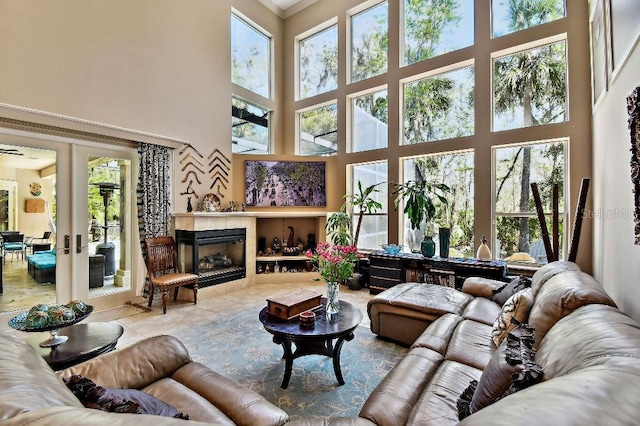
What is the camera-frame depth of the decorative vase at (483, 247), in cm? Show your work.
Edge pixels: (483, 235), (483, 261)
True size across the view: about 37.6 cm
Apparent size = 261 - 235 = 26 px
Focal length: about 300 px
Distance from the camera = focal length * true size / apparent size = 300 * 37.6 / 26 = 433.8 cm
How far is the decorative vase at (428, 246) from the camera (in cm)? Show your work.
Edge pixels: (428, 235), (428, 257)
True size across the view: about 35.6 cm
Apparent size = 257 - 235 = 22 px
Distance from the camera = focal length * true size / apparent size = 300 * 35.6 / 22 = 485.5 cm
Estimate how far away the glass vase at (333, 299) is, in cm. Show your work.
Edge pixels: (332, 282), (332, 320)
True size across the view: about 36.8 cm
Apparent size = 320 - 282 = 38 px
Distance from the camera = focal length * true size / apparent size = 300 * 36.8 / 38 = 290.5 cm
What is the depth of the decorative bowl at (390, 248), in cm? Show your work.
Edge pixels: (382, 248), (402, 248)
True size across the view: about 35.9 cm
Apparent size = 402 - 382 = 20 px
Distance from the camera = focal length * true size / apparent size = 300 * 35.9 / 20 = 538.5 cm
